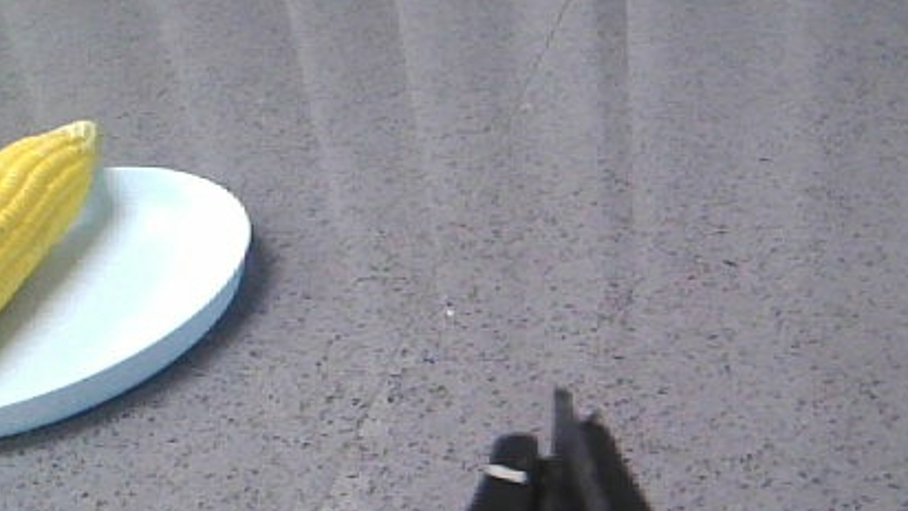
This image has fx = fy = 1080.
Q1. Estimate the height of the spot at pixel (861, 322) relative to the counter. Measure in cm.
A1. Its height is 0.0 cm.

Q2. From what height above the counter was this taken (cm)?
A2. The camera is at 24.4 cm.

